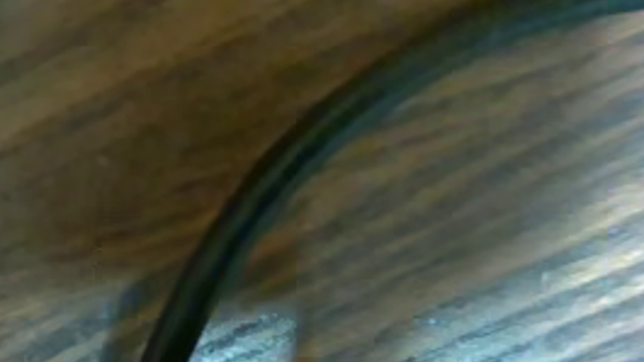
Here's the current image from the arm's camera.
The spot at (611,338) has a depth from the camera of 10 cm.
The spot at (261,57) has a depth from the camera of 8 cm.
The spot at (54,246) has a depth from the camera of 8 cm.
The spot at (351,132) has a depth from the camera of 8 cm.
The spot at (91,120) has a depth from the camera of 8 cm.
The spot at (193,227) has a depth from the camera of 9 cm.
